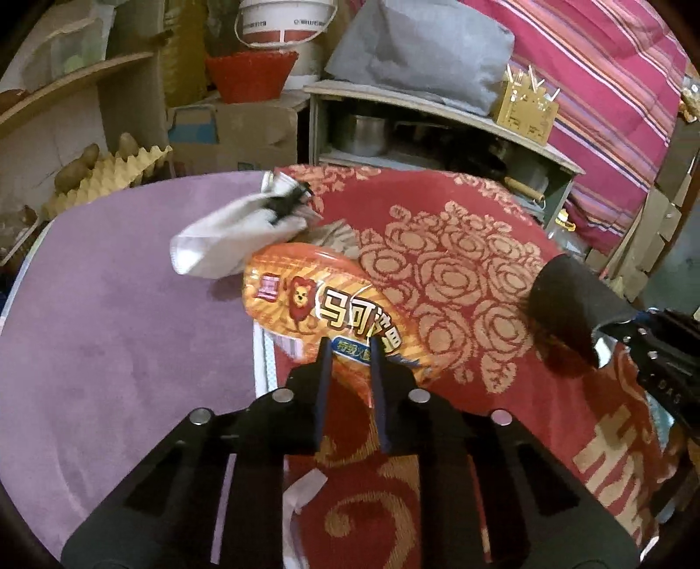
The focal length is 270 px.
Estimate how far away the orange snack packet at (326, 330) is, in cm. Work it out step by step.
True span ≈ 5.5 cm
Edge pixels: (295, 361), (374, 285)
Span in the image = √((374 − 295)² + (361 − 285)²) = 110 px
Depth = focal length × true span ÷ span in the image = 270 × 5.5 ÷ 110 = 13.5 cm
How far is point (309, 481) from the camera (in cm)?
10.1
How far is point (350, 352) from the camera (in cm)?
12.2
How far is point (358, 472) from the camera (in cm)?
10.7
